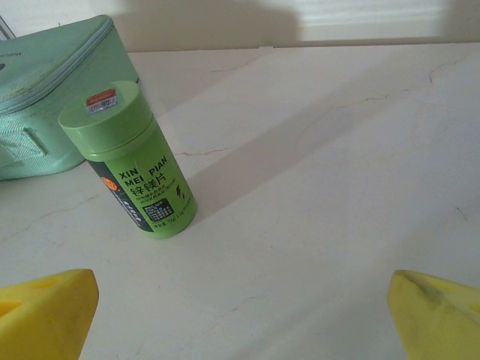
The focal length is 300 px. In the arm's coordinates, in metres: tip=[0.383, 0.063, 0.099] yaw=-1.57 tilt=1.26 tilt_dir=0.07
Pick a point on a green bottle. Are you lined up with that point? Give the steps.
Green bottle: pixel (131, 161)
Spot straight below the gripper: (275, 358)
Error right in the image ≈ -0.069 m
Error up in the image ≈ 0.088 m
Image right, in the arm's axes = (cos(yaw), sin(yaw)) = (cos(-1.57), sin(-1.57)) = (0.001, -1.000)
Image up, in the arm's axes = (-sin(yaw), cos(yaw)) = (1.000, 0.001)
Move = error right * image right + error up * image up = -0.069 * (0.001, -1.000) + 0.088 * (1.000, 0.001) = (0.088, 0.069) m
Goal = tip + move = (0.383, 0.063) + (0.088, 0.069) = (0.471, 0.132) m
Length of the move = sqrt(0.088^2 + 0.069^2) = 0.112 m
Lined up (within 0.02 m)? 0.112 >= 0.02, so no
